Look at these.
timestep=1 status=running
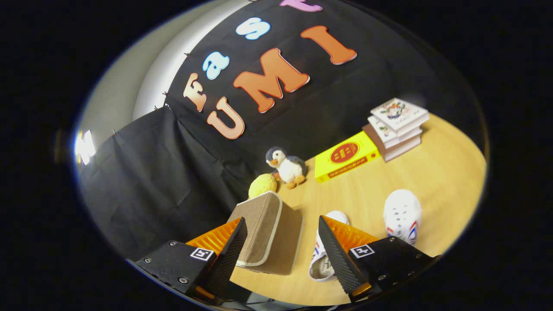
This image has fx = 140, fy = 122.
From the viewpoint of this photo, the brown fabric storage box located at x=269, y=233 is 11.6 in away.
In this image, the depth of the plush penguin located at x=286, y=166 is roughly 25.2 in.
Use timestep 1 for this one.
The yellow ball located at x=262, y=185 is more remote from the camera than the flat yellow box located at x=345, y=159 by 6.8 in.
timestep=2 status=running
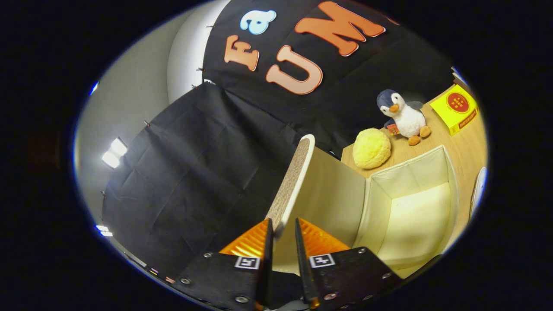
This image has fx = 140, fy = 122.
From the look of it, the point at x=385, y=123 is 15.7 in from the camera.
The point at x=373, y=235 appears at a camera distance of 8.2 in.
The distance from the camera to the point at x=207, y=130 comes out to 31.0 in.
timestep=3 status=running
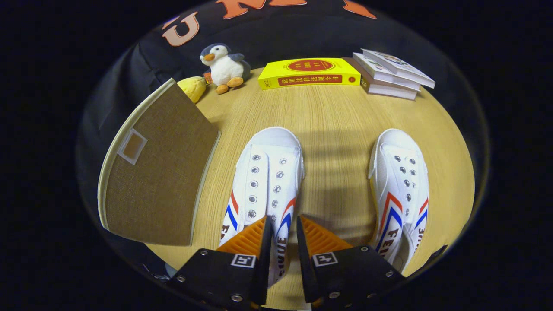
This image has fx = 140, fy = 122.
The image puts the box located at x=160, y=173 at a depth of 5.5 in.
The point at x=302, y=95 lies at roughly 11.5 in from the camera.
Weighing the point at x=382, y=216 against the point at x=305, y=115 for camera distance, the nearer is the point at x=382, y=216.
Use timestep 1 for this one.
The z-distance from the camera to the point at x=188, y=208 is 32.6 in.
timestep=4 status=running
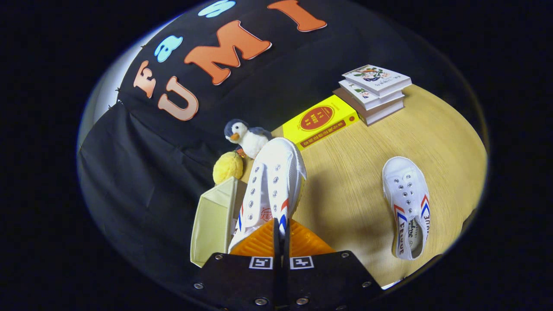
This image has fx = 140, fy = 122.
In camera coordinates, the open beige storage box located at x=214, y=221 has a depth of 14.4 in.
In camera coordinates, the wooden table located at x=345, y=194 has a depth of 11.6 in.
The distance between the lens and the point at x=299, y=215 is 13.2 in.
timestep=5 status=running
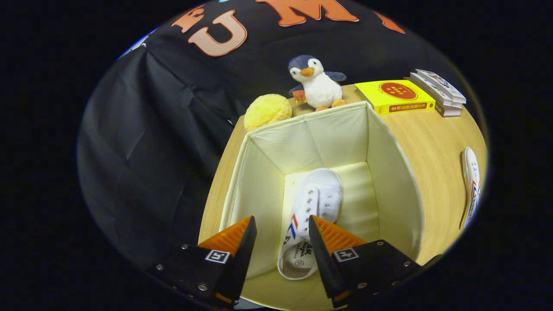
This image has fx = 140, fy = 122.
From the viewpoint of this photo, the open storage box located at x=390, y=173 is 5.1 in away.
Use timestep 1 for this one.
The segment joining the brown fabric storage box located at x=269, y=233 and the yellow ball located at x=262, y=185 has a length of 15.4 in.
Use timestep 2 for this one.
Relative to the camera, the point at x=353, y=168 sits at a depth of 22.0 in.
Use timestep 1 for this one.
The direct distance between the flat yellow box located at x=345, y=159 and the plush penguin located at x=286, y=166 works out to 10.4 in.
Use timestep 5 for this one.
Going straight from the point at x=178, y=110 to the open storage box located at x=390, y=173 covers 37.9 in.
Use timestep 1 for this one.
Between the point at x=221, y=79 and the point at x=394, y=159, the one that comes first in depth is the point at x=394, y=159.
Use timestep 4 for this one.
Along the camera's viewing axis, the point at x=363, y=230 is 8.6 in out.
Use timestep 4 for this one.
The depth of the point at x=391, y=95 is 11.0 in.
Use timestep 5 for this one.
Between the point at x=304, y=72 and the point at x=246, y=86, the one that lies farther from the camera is the point at x=246, y=86.
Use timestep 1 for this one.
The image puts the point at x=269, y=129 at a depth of 34.1 in.
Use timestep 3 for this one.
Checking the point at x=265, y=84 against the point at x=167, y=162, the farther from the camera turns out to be the point at x=265, y=84.
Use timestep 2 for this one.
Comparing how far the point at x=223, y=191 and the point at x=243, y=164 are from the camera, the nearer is the point at x=223, y=191.
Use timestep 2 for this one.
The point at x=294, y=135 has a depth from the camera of 38.5 in.
